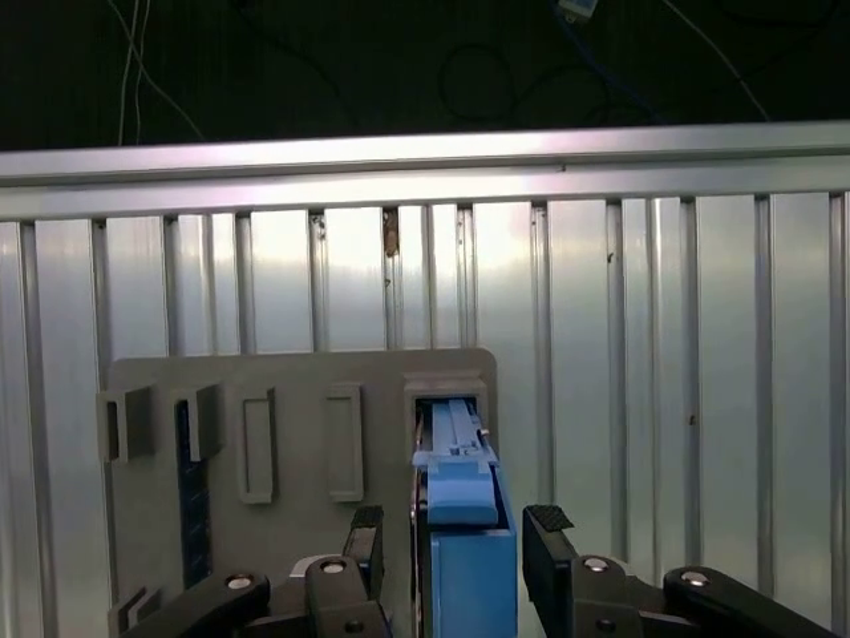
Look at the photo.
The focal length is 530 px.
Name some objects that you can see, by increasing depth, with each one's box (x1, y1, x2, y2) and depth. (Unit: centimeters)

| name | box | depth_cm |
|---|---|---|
| dark blue strip | [175, 401, 211, 589] | 26.6 |
| gray plastic holder | [98, 350, 498, 637] | 27.2 |

